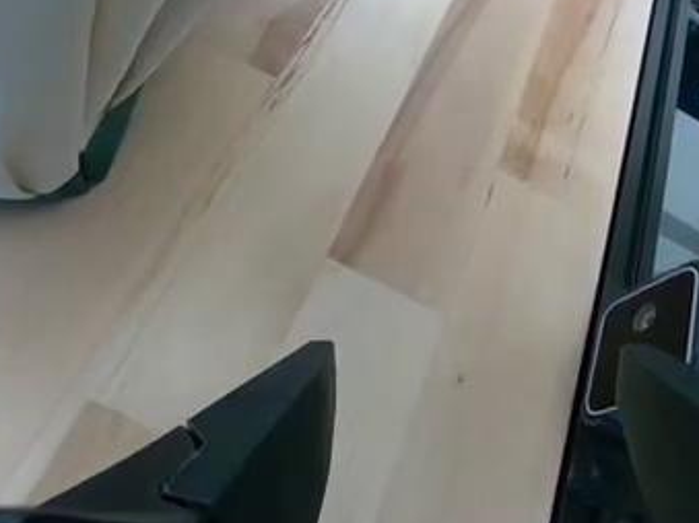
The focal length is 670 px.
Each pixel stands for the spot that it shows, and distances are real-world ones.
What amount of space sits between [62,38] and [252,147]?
3.94 inches

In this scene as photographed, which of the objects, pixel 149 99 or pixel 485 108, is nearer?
pixel 149 99

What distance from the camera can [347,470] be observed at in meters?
0.19

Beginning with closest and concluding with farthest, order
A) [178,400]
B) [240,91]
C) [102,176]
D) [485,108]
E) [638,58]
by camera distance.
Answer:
[178,400], [102,176], [240,91], [485,108], [638,58]

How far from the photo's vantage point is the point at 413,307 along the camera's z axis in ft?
0.73

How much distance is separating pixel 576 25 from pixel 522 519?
234mm

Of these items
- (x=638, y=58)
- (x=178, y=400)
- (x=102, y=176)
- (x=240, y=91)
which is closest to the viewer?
(x=178, y=400)

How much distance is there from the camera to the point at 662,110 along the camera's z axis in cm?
31.1

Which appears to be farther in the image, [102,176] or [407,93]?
[407,93]

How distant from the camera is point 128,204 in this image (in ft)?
0.69

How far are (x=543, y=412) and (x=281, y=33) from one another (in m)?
0.17

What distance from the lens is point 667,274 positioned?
205 millimetres

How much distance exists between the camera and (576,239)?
0.26 metres

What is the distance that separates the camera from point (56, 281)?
194mm

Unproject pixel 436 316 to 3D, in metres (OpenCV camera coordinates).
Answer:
(0.029, 0.018, 0.223)

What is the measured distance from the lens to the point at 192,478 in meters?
0.07

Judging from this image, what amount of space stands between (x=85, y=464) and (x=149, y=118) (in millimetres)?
111

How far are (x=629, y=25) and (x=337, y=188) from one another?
0.20 meters

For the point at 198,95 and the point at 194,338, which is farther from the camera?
the point at 198,95

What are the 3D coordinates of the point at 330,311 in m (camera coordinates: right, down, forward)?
(-0.005, 0.016, 0.213)

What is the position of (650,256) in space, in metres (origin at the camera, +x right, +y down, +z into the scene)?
(0.124, -0.002, 0.265)

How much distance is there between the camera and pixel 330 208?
0.23 m

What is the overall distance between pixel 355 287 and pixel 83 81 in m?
0.10
